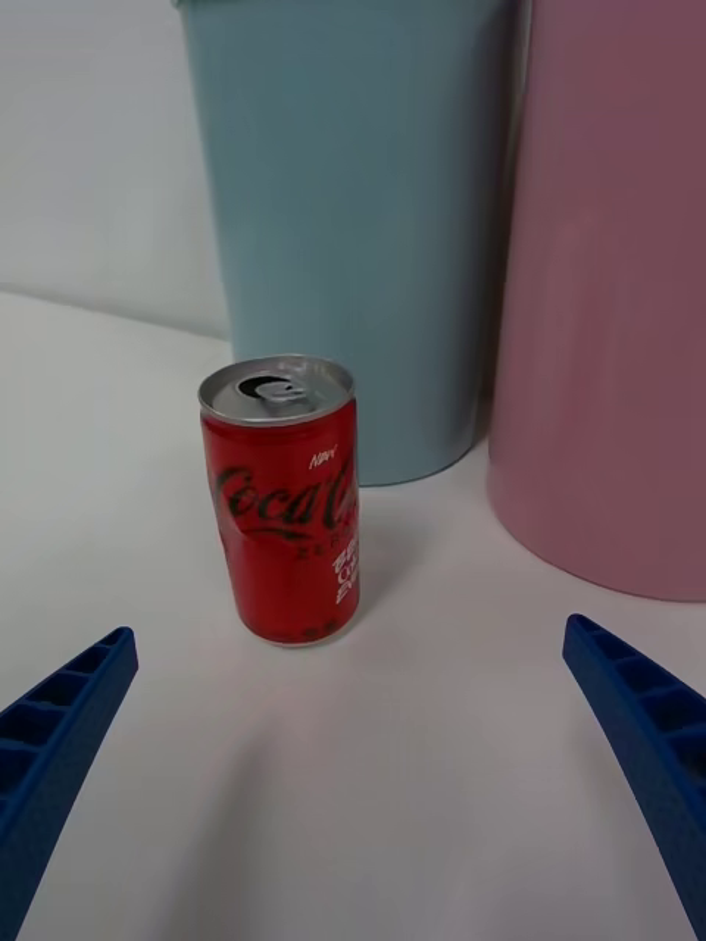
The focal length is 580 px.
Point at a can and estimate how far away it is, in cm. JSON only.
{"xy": [287, 507], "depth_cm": 18.8}
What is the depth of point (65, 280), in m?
0.60
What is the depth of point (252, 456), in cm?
17.9
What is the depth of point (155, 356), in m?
0.49
